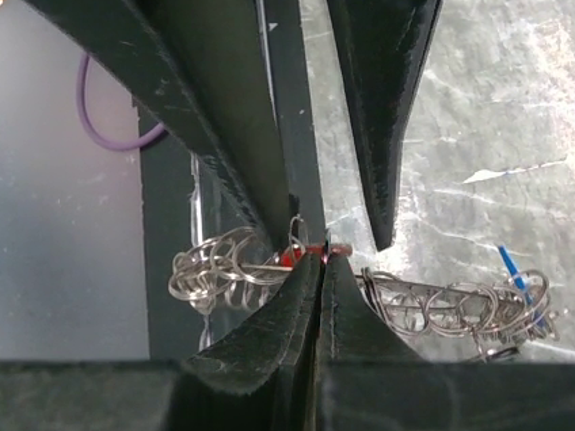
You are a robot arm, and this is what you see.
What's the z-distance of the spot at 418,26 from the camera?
about 8.9cm
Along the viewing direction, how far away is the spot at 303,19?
about 42.8cm
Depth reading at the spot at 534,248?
about 32.0cm
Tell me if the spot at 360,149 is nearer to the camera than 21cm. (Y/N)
Y
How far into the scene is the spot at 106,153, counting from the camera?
about 48.5cm
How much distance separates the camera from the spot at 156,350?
about 42.3cm
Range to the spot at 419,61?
about 9.7cm
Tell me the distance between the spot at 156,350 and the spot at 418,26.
about 38.0cm
